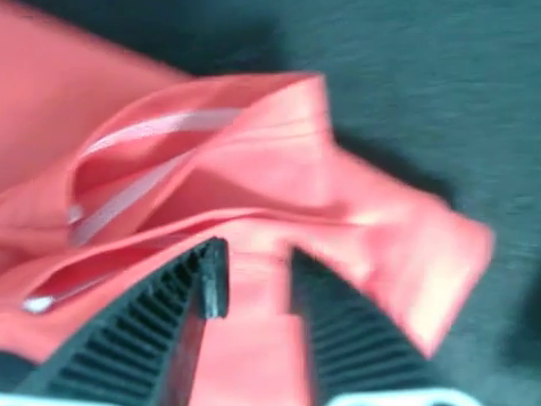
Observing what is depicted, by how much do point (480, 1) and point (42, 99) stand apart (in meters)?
0.160

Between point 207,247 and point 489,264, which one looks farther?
point 489,264

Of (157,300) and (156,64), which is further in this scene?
(156,64)

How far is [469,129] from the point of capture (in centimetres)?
19.3

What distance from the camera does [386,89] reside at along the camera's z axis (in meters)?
0.189

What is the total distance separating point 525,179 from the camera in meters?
0.196

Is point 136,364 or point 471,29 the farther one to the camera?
point 471,29

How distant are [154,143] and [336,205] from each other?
63 millimetres

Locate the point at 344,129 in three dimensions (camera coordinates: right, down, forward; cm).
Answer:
(2.8, -2.7, 19.2)

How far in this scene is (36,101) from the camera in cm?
18.1

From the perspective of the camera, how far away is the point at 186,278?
114 mm

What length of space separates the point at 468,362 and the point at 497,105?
0.099 meters

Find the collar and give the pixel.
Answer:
(161, 150)

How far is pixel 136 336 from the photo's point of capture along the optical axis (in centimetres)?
9.5

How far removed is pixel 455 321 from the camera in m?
0.206

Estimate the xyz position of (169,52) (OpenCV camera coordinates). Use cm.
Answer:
(-3.7, -5.5, 18.6)

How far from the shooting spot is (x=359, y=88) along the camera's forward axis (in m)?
0.189

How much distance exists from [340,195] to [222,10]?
0.079 m
